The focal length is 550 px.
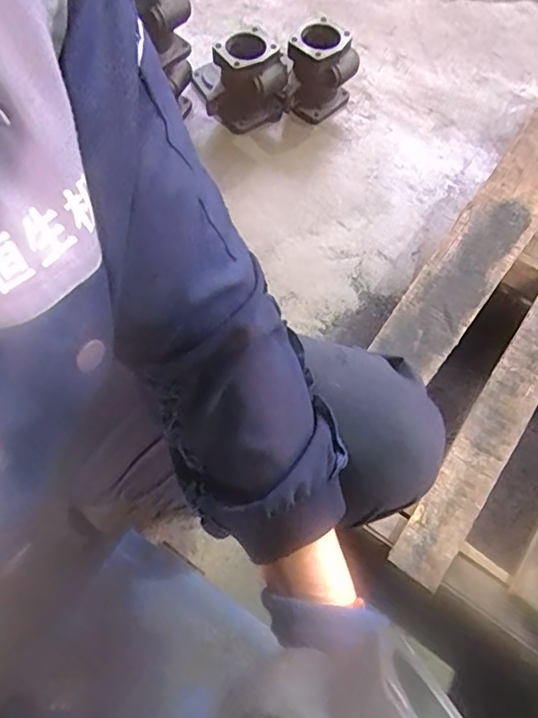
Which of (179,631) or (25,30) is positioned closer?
(25,30)

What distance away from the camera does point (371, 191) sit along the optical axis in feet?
3.287

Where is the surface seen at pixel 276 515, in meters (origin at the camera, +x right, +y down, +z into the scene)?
(0.004, 0.091, 0.320)

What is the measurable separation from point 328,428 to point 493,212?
628 millimetres

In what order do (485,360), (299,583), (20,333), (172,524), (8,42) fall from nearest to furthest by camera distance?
(8,42)
(20,333)
(299,583)
(172,524)
(485,360)

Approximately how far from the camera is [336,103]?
109.1cm

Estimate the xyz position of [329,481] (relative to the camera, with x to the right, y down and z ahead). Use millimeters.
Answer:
(38, 76, 341)

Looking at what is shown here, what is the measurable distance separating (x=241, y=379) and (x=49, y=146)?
6.81 inches

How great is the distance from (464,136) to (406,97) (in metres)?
0.152

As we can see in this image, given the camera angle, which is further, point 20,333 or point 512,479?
point 512,479

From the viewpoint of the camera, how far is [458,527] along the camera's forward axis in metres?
0.631

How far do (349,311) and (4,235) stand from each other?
0.739 meters

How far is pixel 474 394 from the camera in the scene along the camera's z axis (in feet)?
2.727

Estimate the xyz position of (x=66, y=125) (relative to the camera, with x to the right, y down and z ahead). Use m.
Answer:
(-0.068, -0.078, 0.184)

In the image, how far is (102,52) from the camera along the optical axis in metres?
0.192

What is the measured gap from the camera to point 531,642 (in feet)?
1.946

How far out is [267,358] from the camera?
33.6 centimetres

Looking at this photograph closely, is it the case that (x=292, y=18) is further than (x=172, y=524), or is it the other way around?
(x=292, y=18)

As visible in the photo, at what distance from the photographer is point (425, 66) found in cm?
113.8

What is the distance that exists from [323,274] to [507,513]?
462mm

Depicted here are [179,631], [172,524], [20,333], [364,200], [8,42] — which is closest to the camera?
[8,42]

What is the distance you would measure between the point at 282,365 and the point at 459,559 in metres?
0.424

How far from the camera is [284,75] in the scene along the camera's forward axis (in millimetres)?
1011
